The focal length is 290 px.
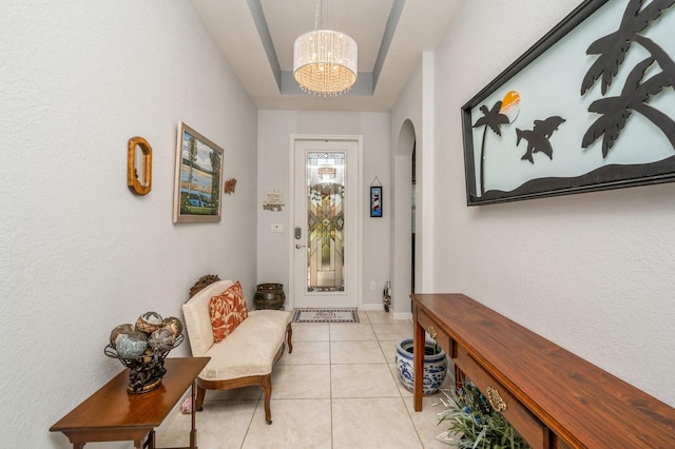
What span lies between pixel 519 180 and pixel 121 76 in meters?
1.94

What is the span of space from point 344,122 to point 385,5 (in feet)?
5.33

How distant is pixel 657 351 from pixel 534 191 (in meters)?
0.67

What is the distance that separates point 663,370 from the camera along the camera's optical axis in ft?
2.73

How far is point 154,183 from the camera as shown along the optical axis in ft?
5.35

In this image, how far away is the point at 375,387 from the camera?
216 centimetres

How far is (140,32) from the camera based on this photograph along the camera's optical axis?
1489 millimetres

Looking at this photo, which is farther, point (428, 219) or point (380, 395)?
point (428, 219)

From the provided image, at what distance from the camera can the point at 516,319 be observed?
1460 mm

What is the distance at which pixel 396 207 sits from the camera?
366 cm

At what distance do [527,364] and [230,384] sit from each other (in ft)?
5.18

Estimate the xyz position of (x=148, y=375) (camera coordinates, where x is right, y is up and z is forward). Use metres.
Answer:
(-0.79, -0.63, 1.21)

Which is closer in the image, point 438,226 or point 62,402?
point 62,402

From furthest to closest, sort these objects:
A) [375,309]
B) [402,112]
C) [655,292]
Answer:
1. [375,309]
2. [402,112]
3. [655,292]

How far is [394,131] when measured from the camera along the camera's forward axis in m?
3.65

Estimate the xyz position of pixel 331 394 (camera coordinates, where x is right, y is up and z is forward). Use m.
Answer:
(-0.04, -1.22, 2.08)

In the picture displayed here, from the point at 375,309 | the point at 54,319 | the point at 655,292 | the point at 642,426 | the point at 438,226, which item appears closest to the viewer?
the point at 642,426

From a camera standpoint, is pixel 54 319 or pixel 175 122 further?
pixel 175 122

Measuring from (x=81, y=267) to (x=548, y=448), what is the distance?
1.68 m

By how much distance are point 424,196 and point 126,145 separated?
2143 millimetres

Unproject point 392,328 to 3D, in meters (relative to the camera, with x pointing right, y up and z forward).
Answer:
(0.64, -1.20, 3.35)

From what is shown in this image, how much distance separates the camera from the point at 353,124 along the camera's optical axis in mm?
3980

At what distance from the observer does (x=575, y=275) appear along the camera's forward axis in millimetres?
1121
